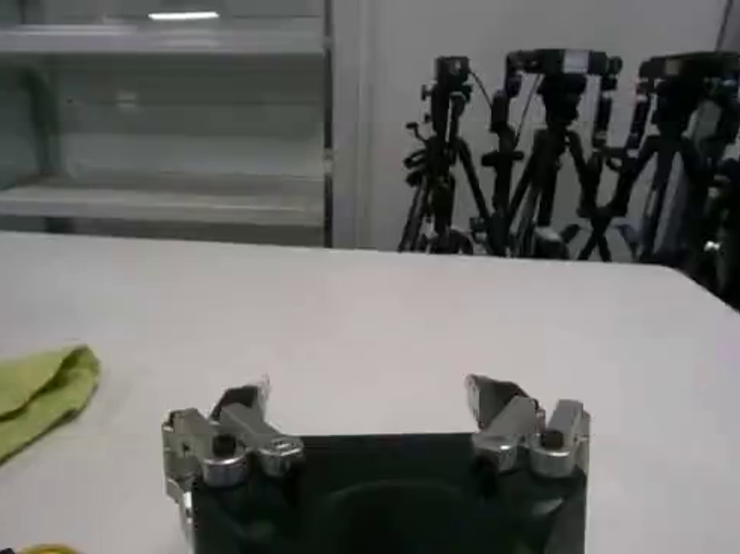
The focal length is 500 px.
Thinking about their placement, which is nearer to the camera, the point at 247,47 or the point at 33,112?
the point at 247,47

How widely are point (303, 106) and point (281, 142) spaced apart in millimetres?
119

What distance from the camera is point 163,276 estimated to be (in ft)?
1.839

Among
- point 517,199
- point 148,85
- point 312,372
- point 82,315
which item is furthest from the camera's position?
point 148,85

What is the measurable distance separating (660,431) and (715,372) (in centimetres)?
11.1

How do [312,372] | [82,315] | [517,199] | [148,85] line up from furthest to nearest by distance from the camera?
[148,85]
[517,199]
[82,315]
[312,372]

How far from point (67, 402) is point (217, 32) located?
3.015ft

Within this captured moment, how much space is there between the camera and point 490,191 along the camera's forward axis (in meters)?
1.411

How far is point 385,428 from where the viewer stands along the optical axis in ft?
1.049

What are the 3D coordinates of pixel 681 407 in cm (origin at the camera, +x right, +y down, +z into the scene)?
(21.9, 9.1, 34.9)

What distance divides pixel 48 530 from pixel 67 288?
0.354m

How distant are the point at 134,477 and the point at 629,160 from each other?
4.413ft

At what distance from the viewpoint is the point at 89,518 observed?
9.61 inches

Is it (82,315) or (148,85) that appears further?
(148,85)

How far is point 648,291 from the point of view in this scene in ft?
1.824

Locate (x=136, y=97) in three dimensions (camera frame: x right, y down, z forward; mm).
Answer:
(-671, -515, 1420)

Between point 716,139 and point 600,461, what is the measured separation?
1.048 m

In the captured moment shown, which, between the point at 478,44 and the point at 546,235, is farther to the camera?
the point at 478,44

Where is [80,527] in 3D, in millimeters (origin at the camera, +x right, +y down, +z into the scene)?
(-143, 124, 239)

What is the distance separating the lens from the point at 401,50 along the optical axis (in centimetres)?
150.4

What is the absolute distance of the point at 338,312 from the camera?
485 mm

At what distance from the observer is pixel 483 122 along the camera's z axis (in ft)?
5.028

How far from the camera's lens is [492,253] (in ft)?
4.068
